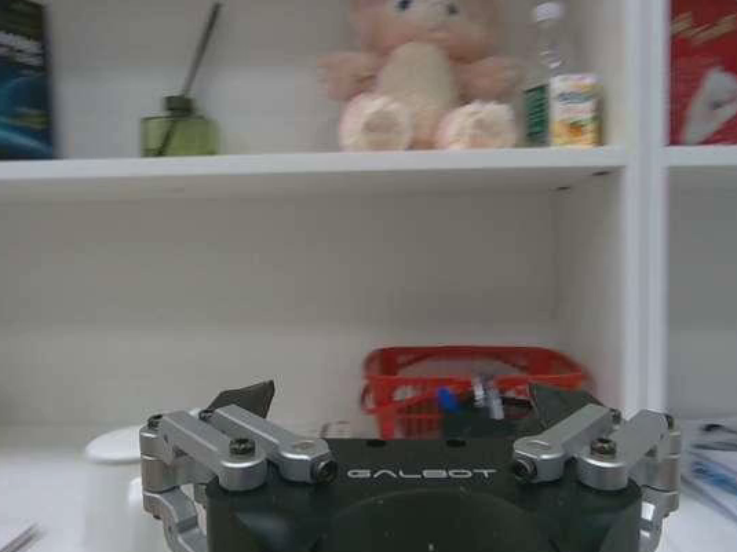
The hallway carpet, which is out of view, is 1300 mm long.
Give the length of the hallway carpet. The hallway carpet is 1300 mm long.
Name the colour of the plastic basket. The plastic basket is red.
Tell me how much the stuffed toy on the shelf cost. I can't tell what the stuffed toy cost from the photo.
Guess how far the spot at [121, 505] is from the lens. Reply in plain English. Roughly 40.2 centimetres from the viewpoint.
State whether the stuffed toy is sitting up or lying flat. Sitting up
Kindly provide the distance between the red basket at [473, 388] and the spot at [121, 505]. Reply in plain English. Around 32.9 centimetres, point to point.
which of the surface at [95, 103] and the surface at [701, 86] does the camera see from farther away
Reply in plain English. The surface at [95, 103] is further.
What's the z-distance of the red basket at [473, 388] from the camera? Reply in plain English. Somewhere near 54.8 centimetres.
